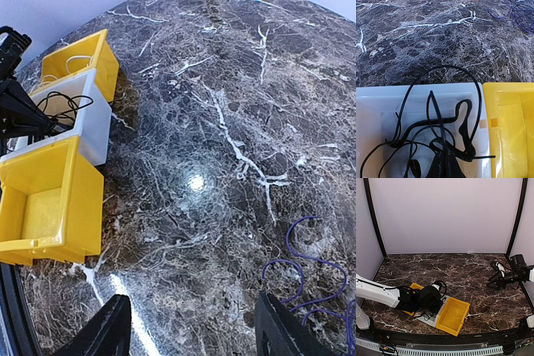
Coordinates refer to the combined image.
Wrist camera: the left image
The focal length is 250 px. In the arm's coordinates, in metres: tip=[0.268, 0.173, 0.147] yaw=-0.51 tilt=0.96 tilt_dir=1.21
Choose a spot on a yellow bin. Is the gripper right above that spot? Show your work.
Yellow bin: at (43, 200)
Where the gripper would land: (223, 306)
Offset right in the image ≈ -0.244 m
Offset up in the image ≈ 0.126 m
Image right, in the arm's axes = (cos(yaw), sin(yaw)) = (cos(-0.51), sin(-0.51)) = (0.873, -0.488)
Image up, in the arm's axes = (-sin(yaw), cos(yaw)) = (0.488, 0.873)
Move = offset right × image right + offset up × image up = -0.244 × (0.873, -0.488) + 0.126 × (0.488, 0.873) = (-0.152, 0.229) m
New position = tip + move = (0.268, 0.173) + (-0.152, 0.229) = (0.116, 0.402) m
Distance to move = √((-0.152)² + 0.229²) = 0.275 m
Lined up (within 0.02 m)? 0.275 ≥ 0.02, so no
